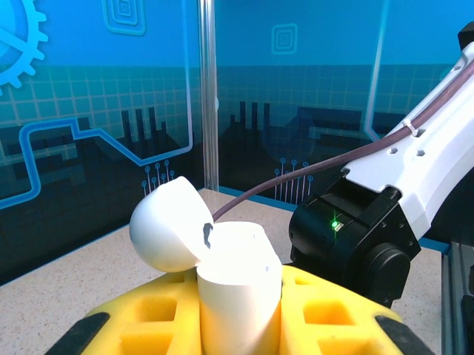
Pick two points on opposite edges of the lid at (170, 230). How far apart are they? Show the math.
Actual size ≈ 2.2 cm
Opposite edges: (137, 254), (207, 205)
Size in the image = √((207 - 137)² + (254 - 205)²) = 85 px
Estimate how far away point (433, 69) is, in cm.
62.3
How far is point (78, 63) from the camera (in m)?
0.620
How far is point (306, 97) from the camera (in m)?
0.795
